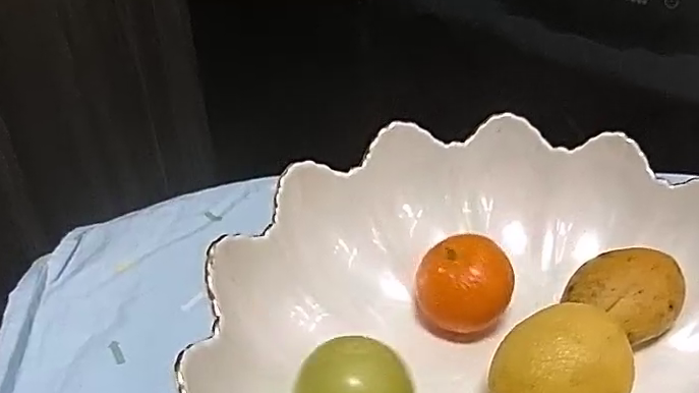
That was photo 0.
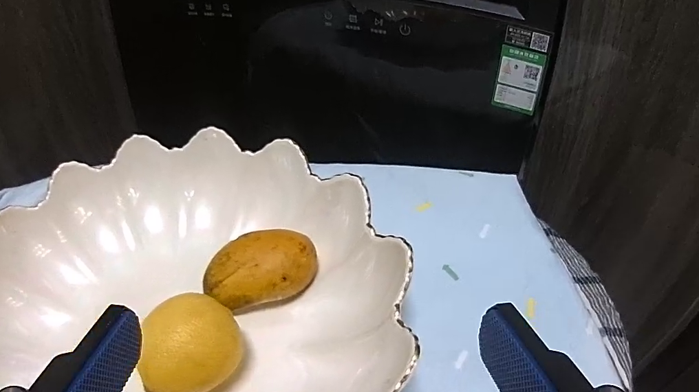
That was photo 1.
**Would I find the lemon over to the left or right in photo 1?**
left

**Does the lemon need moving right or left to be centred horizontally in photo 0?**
left

